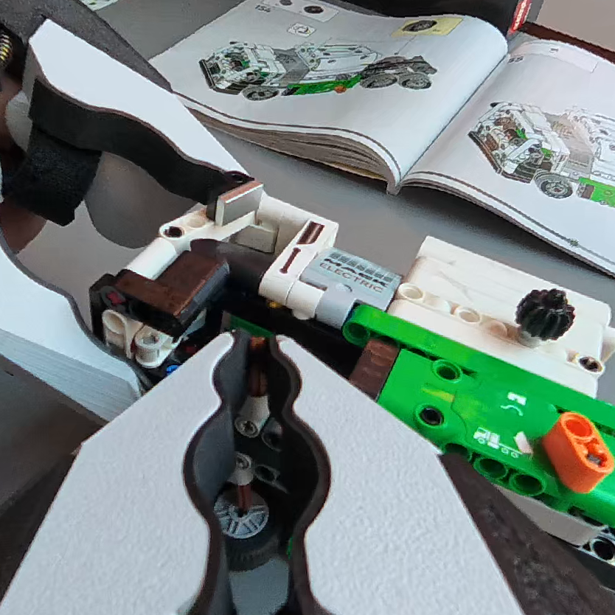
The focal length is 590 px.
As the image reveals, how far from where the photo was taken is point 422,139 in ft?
1.146

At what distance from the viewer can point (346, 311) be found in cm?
15.4

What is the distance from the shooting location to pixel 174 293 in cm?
14.9

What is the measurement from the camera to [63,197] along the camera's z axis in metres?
0.195

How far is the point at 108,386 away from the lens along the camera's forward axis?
149 mm

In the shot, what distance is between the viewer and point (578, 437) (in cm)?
12.4

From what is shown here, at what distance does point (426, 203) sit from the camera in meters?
0.330

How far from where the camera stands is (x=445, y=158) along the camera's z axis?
13.05 inches

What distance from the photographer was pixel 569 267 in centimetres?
30.3
